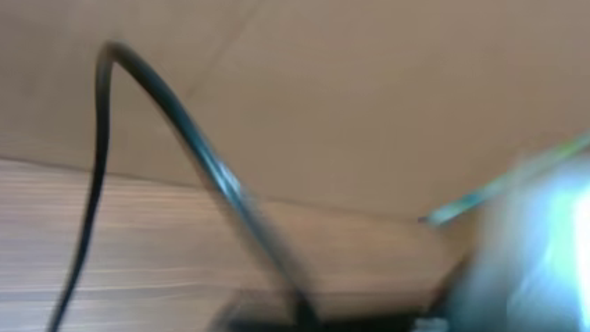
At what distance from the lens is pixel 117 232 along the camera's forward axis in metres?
0.59

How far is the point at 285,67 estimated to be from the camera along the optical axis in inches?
20.78

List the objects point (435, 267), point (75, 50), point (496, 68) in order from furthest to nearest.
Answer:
1. point (435, 267)
2. point (496, 68)
3. point (75, 50)

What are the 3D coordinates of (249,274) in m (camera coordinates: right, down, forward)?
(-0.068, 0.162, 0.673)

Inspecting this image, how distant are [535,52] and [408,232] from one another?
0.51 meters

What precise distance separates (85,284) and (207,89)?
265 mm

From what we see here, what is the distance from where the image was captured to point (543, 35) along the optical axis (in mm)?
557

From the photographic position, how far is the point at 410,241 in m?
0.98

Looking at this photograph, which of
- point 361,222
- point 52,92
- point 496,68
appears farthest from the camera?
point 361,222

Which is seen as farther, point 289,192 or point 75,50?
point 289,192

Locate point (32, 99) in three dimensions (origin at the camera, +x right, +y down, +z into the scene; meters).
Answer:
(-0.269, -0.067, 0.491)

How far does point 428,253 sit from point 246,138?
1.876 ft

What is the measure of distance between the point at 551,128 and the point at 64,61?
2.440 feet

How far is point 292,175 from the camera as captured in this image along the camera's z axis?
0.74 metres

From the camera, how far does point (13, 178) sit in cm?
54.8

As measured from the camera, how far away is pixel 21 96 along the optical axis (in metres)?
0.48

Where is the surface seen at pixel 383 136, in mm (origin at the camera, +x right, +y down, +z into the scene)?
(138, -44, 694)

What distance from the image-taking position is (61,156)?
577 mm

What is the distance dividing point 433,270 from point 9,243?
0.79m

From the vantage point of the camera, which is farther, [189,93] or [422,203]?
[422,203]

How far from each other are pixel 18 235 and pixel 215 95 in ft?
0.88

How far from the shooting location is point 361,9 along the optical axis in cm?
47.6

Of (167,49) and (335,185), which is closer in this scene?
(167,49)
